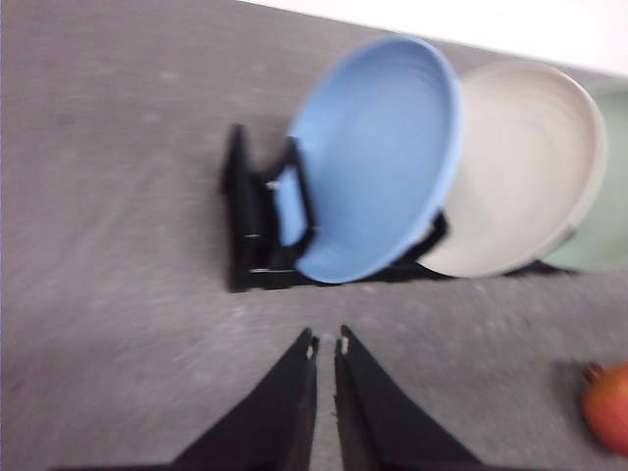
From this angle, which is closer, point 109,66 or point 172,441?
point 172,441

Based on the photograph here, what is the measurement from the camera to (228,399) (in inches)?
12.89

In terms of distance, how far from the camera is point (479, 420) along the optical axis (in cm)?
37.5

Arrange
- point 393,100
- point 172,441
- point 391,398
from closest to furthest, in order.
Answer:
1. point 391,398
2. point 172,441
3. point 393,100

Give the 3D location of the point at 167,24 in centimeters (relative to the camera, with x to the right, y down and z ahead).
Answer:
(-20.5, -27.2, 57.7)

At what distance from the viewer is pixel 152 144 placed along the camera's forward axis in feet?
1.475

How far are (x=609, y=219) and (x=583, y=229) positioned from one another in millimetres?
26

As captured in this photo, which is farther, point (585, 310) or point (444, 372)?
point (585, 310)

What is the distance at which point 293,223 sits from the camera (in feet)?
1.343

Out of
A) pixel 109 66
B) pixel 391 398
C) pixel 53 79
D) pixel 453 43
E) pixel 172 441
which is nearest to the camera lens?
pixel 391 398

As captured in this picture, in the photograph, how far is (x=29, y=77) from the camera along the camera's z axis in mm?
452

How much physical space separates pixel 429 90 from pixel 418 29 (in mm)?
497

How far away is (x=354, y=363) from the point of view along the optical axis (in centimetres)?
10.3

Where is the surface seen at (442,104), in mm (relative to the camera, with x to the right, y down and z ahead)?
(83, -94, 321)

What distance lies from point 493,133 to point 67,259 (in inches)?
15.35

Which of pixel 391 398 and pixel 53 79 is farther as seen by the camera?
pixel 53 79

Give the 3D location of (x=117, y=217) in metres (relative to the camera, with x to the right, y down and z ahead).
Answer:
(-0.182, -0.015, 0.389)

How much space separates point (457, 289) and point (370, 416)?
1.309 ft

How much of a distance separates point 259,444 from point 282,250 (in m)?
0.314

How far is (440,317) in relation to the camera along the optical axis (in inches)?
16.95

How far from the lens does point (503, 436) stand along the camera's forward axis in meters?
0.373

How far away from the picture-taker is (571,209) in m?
0.353

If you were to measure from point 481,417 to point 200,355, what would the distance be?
237 millimetres
